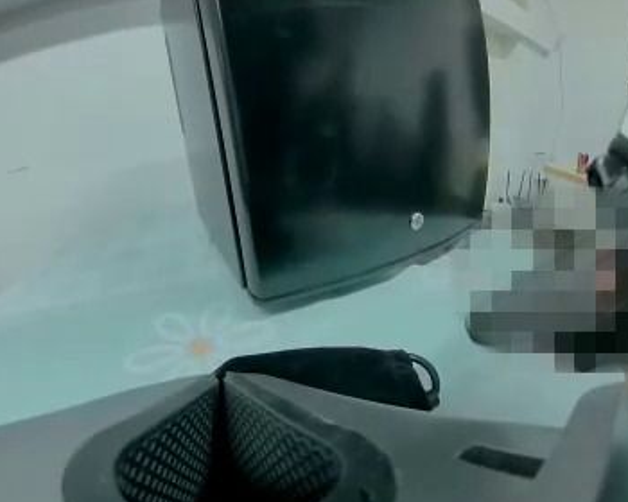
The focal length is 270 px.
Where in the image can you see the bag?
[340,372]

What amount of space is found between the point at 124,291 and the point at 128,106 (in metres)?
0.58

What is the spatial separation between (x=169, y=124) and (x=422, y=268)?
2.401 feet

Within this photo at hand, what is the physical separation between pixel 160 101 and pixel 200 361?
736 millimetres

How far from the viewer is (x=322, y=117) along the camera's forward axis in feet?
0.77

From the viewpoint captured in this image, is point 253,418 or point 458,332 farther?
point 458,332

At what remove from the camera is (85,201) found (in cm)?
58.8

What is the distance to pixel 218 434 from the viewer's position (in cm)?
9.6

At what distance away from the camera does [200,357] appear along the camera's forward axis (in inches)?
9.56

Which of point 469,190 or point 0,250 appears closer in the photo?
point 469,190

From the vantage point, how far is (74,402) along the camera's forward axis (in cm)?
16.8

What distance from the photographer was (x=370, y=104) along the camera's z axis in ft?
0.83

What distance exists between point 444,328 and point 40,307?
550mm

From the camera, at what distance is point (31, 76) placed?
1.242ft

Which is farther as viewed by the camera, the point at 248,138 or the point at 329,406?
the point at 248,138

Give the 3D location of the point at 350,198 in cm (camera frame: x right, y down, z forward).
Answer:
(3.8, -5.3, 28.0)

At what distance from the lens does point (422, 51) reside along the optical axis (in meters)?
0.26

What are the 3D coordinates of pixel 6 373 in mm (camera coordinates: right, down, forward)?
(-333, 156, 162)
